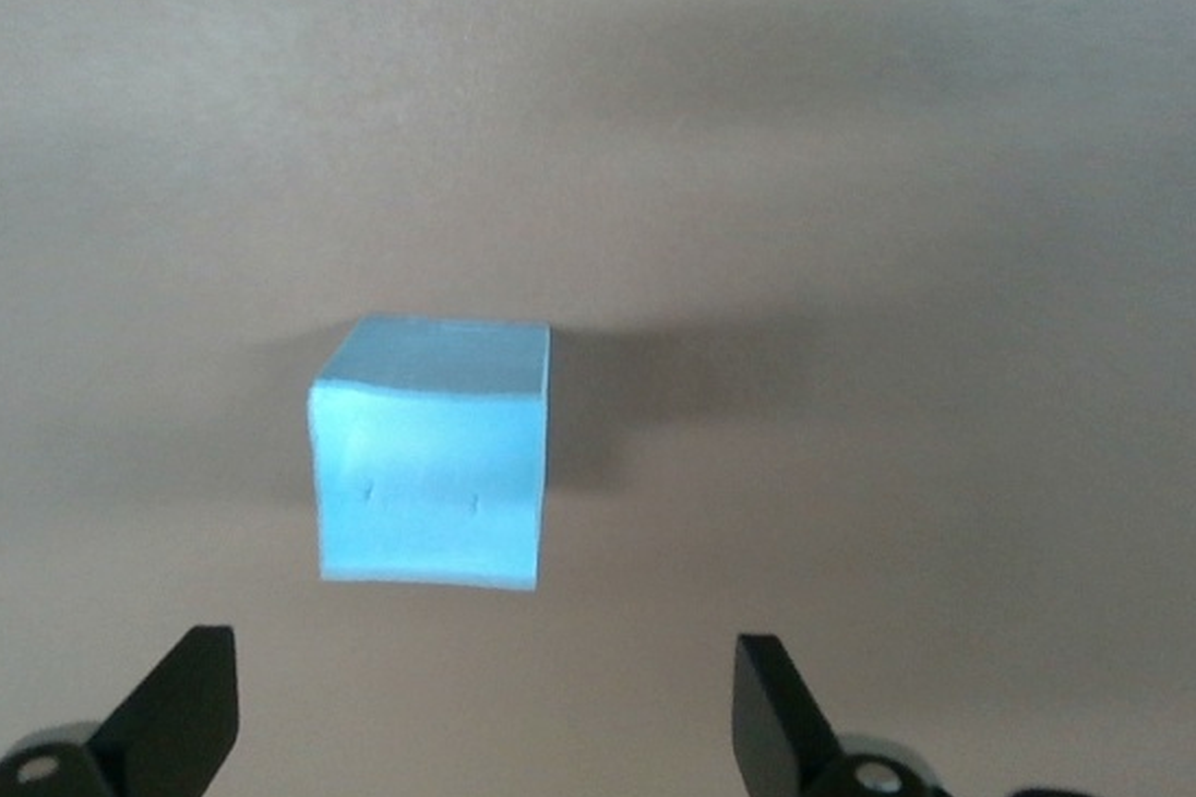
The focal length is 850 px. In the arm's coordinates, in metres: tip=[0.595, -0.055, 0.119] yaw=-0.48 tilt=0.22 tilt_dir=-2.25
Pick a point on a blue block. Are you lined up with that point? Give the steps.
Blue block: pixel (431, 455)
Spot straight below the gripper: (510, 526)
Error right in the image ≈ -0.020 m
Error up in the image ≈ 0.021 m
Image right, in the arm's axes = (cos(yaw), sin(yaw)) = (cos(-0.48), sin(-0.48)) = (0.887, -0.462)
Image up, in the arm's axes = (-sin(yaw), cos(yaw)) = (0.462, 0.887)
Move = error right * image right + error up * image up = -0.020 * (0.887, -0.462) + 0.021 * (0.462, 0.887) = (-0.008, 0.028) m
Target = tip + move = (0.595, -0.055) + (-0.008, 0.028) = (0.587, -0.027) m
Length of the move = sqrt((-0.008)^2 + 0.028^2) = 0.029 m
Lined up (within 0.02 m)? 0.029 >= 0.02, so no
